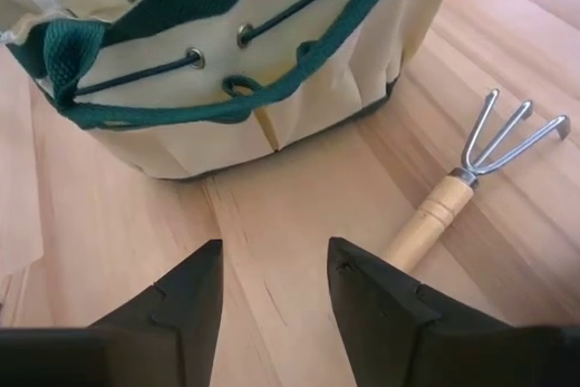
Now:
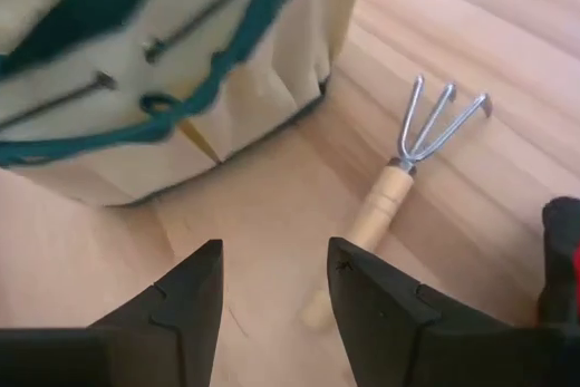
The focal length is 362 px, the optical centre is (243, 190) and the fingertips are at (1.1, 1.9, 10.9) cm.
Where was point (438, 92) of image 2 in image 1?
[513, 108]
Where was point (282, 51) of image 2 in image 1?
[361, 49]
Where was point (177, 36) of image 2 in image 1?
[272, 23]
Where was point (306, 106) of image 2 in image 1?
[369, 105]
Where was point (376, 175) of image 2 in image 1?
[434, 183]
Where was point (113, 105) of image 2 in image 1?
[198, 83]
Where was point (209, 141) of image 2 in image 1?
[275, 128]
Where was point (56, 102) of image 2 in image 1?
[147, 73]
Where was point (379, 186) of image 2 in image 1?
[437, 194]
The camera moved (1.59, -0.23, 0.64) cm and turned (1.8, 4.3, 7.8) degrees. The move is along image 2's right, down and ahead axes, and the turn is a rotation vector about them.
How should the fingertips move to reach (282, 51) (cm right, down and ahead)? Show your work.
Match in image 1: (361, 49)
Lens distortion: small
With the camera's turn undone = (361, 49) rotated by (-1.8, -4.3, -7.8) degrees = (312, 52)
Parallax in x = 312 - 282 = 30 px
Pixels from centre = 312 - 243 = 69 px
Depth = (focal length · move right - pixels from centre · move ahead) / parallax = (362 · 1.59 - 69 · 0.64) / 30 = (575.58 - 44.16) / 30 = 531.42 / 30 = 17.7 cm
Right of the camera = (x - centre x) · depth / focal length = (282 - 243) · 17.7 / 362 = 1.9 cm
Down from the camera = (y - centre y) · depth / focal length = (51 - 190) · 17.7 / 362 = -6.8 cm
From the fingertips = (right, down, depth) - fingertips = (1.9, -6.8, 17.7) - (1.1, 1.9, 10.9) = (0.8, -8.7, 6.8) cm
Is that point where the fingertips would close? no
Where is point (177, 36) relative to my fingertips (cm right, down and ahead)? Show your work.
Match in image 1: (272, 23)
Lens distortion: small
With the camera's turn undone = (272, 23) rotated by (-1.8, -4.3, -7.8) degrees = (223, 36)
Parallax in x = 223 - 177 = 46 px
Pixels from centre = 223 - 243 = -20 px
Depth = (focal length · move right - pixels from centre · move ahead) / parallax = (362 · 1.59 - (-20) · 0.64) / 46 = (575.58 - (-12.8)) / 46 = 588.38 / 46 = 12.8 cm
Right of the camera = (x - centre x) · depth / focal length = (177 - 243) · 12.8 / 362 = -2.3 cm
Down from the camera = (y - centre y) · depth / focal length = (36 - 190) · 12.8 / 362 = -5.4 cm
From the fingertips = (right, down, depth) - fingertips = (-2.3, -5.4, 12.8) - (1.1, 1.9, 10.9) = (-3.4, -7.3, 1.9) cm
Is that point where the fingertips would close? no
